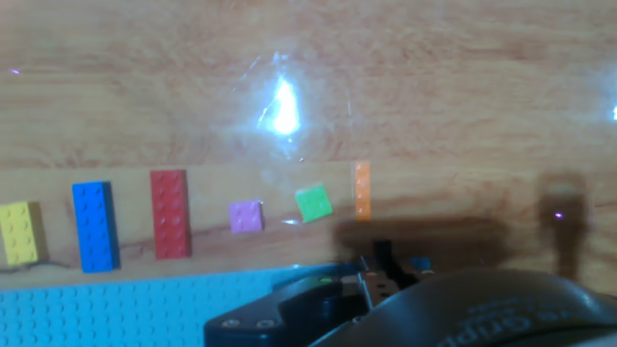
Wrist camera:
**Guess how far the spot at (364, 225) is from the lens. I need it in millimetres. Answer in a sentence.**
The distance between the lens and the spot at (364, 225) is 240 millimetres.

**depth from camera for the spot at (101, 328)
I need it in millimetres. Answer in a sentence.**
From where the picture was taken, the spot at (101, 328) is about 239 millimetres away.

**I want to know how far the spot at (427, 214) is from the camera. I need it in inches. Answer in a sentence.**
The spot at (427, 214) sits 9.5 inches from the camera.

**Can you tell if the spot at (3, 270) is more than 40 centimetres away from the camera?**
no

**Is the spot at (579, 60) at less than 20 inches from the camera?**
yes

